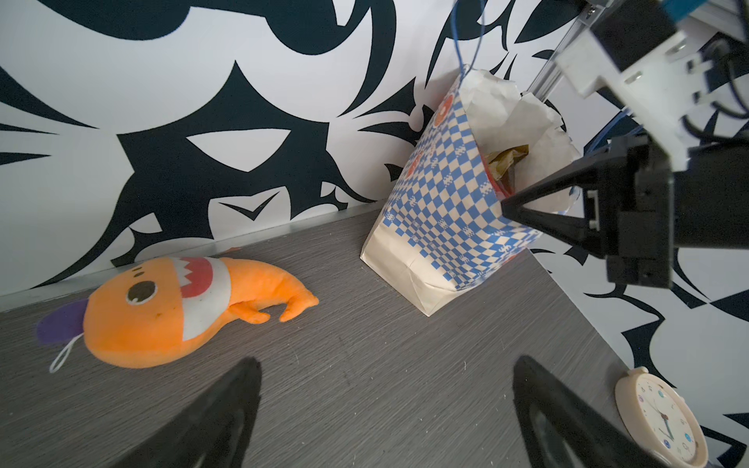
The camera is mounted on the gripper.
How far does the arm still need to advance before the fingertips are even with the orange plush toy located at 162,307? 13.0 centimeters
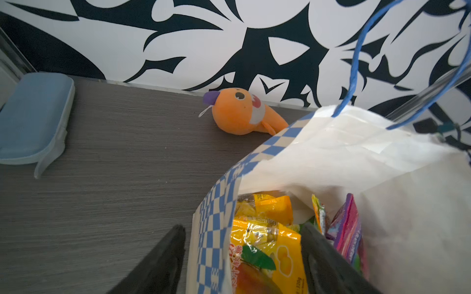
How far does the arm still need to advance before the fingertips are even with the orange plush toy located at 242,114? 27.2 centimeters
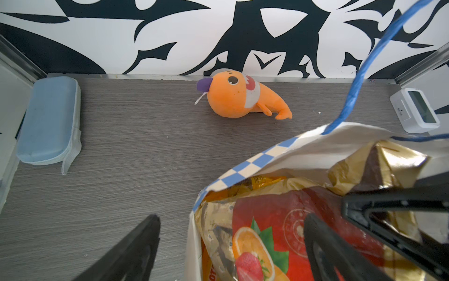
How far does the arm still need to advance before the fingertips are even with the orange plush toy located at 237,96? 26.7 centimeters
